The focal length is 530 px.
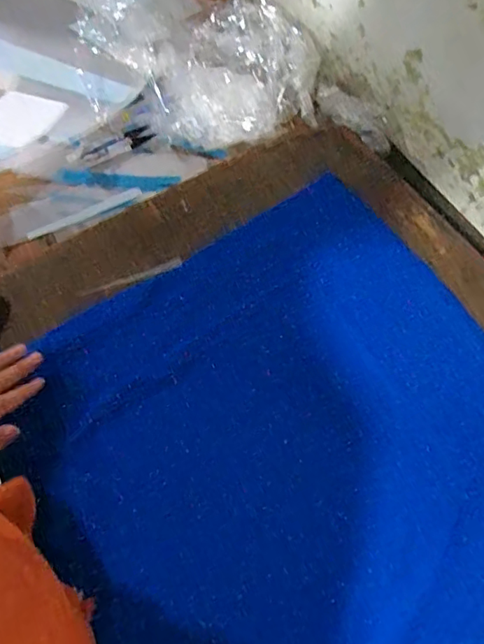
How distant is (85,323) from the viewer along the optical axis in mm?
592

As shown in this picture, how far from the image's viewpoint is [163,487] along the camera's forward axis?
588mm

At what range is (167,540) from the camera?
57.5cm

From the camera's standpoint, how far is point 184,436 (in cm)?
60.3

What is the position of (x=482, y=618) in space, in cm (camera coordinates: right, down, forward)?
(22.3, 27.5, 52.9)

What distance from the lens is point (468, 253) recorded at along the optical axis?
68.8 cm

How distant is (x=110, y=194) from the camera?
0.733 metres

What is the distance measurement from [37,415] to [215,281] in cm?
24.5

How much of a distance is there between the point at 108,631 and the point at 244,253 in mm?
421

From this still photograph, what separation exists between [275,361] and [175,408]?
0.131 m

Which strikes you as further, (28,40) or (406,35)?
(28,40)

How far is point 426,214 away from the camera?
701mm

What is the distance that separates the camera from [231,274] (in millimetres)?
634

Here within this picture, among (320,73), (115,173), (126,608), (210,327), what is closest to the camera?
(126,608)

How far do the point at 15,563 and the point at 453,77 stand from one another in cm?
69.9

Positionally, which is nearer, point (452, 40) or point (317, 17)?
point (452, 40)

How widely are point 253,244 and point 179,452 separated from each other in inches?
10.21

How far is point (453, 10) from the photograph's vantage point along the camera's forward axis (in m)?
0.601

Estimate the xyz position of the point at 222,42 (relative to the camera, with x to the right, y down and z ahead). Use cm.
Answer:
(-3.1, -43.0, 77.4)

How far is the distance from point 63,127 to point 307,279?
1.418 feet

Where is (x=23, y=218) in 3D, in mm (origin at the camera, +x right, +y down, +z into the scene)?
(-297, -141, 693)

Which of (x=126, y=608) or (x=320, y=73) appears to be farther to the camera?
(x=320, y=73)

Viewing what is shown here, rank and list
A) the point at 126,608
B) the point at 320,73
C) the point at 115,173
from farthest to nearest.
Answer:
the point at 320,73 > the point at 115,173 > the point at 126,608
